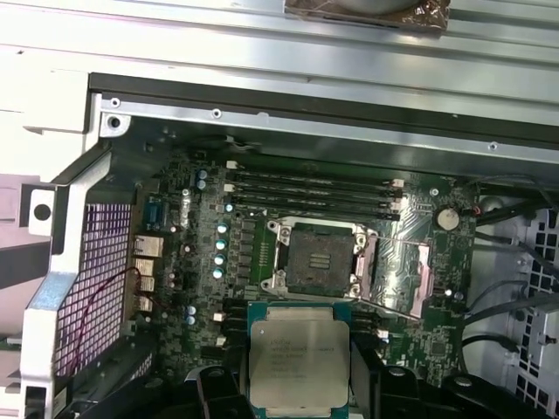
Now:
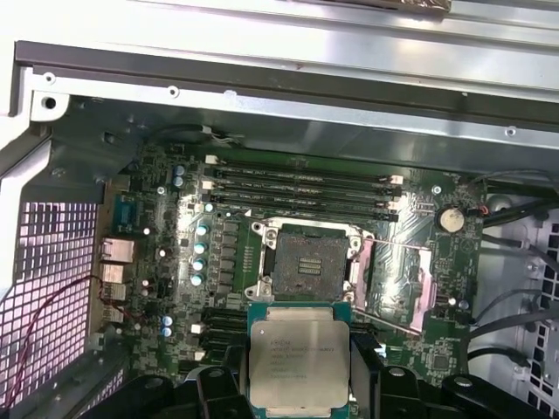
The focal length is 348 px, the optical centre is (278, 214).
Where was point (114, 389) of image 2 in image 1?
[145, 371]
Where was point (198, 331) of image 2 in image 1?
[220, 319]
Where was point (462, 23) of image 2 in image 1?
[457, 39]
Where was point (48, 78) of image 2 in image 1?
[114, 103]
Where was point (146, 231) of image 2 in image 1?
[173, 229]
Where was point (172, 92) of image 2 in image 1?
[216, 113]
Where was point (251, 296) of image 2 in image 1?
[267, 288]
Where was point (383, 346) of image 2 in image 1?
[385, 333]
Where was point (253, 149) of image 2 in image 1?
[269, 155]
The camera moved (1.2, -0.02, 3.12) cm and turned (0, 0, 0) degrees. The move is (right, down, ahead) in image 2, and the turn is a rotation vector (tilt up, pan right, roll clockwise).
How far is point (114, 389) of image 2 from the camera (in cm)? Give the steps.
Match in image 1: (145, 371)
Lens distortion: small
With the camera's turn undone = (145, 371) rotated by (0, 0, 0) degrees = (145, 371)
Parallax in x = 145 - 114 = 31 px
Pixels from centre = 145 - 278 = -133 px
Depth = (focal length × move right - pixels from centre × move ahead) / parallax = (348 × 1.2 - (-133) × 3.12) / 31 = (417.6 - (-414.96)) / 31 = 832.56 / 31 = 26.9 cm
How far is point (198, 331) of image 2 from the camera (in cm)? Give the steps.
Match in image 1: (220, 319)
Lens distortion: small
With the camera's turn undone = (220, 319) rotated by (0, 0, 0) degrees = (220, 319)
Parallax in x = 220 - 198 = 22 px
Pixels from centre = 220 - 278 = -58 px
Depth = (focal length × move right - pixels from centre × move ahead) / parallax = (348 × 1.2 - (-58) × 3.12) / 22 = (417.6 - (-180.96)) / 22 = 598.56 / 22 = 27.2 cm
